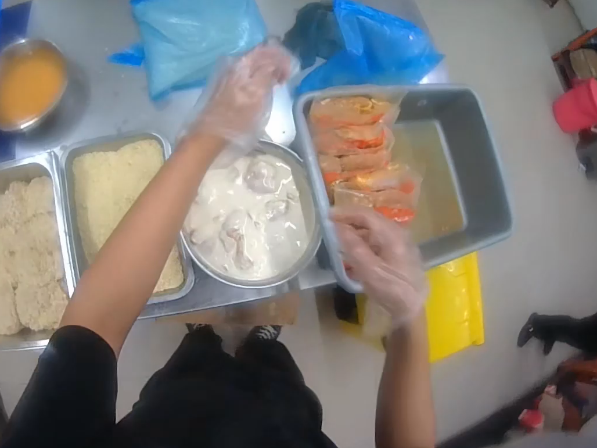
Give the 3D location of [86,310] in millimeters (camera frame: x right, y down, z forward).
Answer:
(-207, 90, 305)

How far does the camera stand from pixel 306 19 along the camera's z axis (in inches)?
28.86

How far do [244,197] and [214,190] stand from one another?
5.0 cm

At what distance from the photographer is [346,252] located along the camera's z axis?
1.360ft

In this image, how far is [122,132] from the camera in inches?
24.47

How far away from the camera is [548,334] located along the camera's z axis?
1949 mm

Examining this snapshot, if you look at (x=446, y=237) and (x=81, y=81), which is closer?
(x=81, y=81)

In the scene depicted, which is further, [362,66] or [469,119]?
[469,119]

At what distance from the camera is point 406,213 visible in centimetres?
64.8

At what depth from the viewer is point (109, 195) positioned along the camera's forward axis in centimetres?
57.2

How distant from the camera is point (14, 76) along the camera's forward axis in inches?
18.51

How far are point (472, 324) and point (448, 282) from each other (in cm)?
21.4

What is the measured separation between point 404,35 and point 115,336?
71.3cm

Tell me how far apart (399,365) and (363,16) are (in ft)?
1.90

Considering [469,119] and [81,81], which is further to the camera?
[469,119]

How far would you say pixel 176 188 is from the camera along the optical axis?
35.1cm

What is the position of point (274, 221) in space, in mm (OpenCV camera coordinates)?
(-39, -4, 582)

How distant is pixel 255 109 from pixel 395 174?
0.37m

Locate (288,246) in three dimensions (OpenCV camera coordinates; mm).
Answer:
(-17, 37, 587)

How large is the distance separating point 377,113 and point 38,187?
0.63 meters

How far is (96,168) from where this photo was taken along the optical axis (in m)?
0.58
